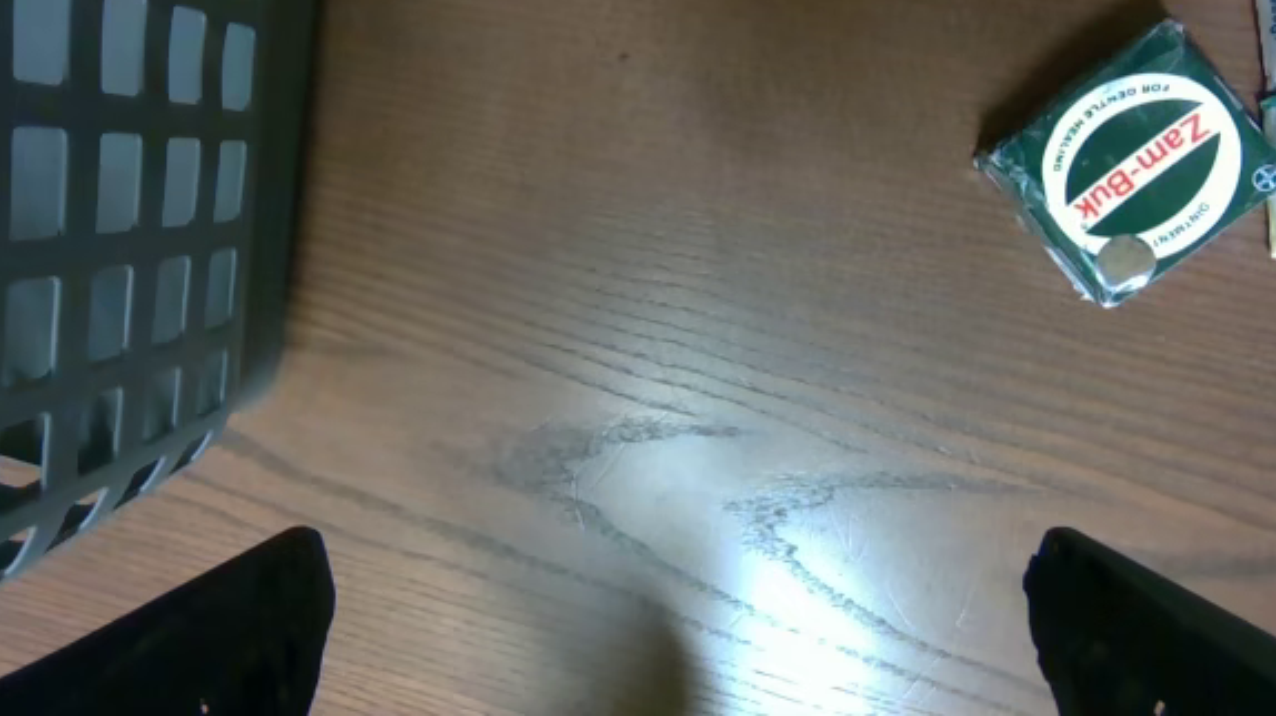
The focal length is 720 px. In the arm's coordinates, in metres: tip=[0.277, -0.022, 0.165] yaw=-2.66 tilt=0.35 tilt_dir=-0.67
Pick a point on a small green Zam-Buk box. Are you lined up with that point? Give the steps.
Small green Zam-Buk box: at (1143, 163)
Going straight down, the gripper lands at: (738, 342)
Gap right in the image ≈ 0.121 m
Gap up in the image ≈ 0.064 m
Image right, in the arm's axes = (cos(yaw), sin(yaw)) = (cos(-2.66), sin(-2.66)) = (-0.886, -0.463)
Image up, in the arm's axes = (-sin(yaw), cos(yaw)) = (0.463, -0.886)
Move = gap right × image right + gap up × image up = 0.121 × (-0.886, -0.463) + 0.064 × (0.463, -0.886) = (-0.078, -0.113) m
Goal = tip + move = (0.277, -0.022) + (-0.078, -0.113) = (0.199, -0.135) m
Distance to move = √((-0.078)² + (-0.113)²) = 0.137 m
Lined up (within 0.02 m)? 0.137 ≥ 0.02, so no
